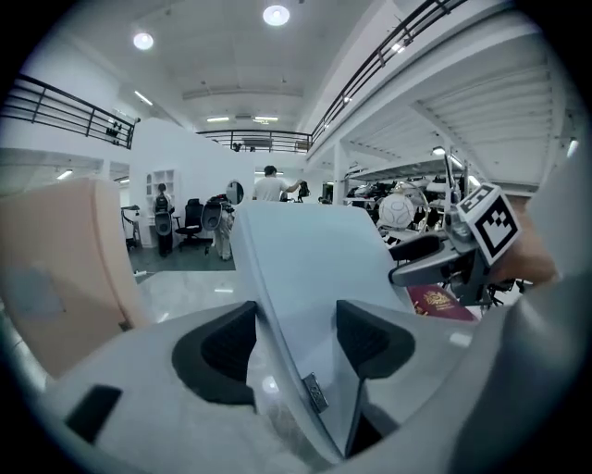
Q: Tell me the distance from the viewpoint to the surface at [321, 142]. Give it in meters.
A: about 3.16 m
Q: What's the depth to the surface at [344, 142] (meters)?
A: about 2.50 m
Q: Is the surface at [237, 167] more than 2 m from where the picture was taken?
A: yes
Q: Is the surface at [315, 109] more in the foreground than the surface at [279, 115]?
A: yes
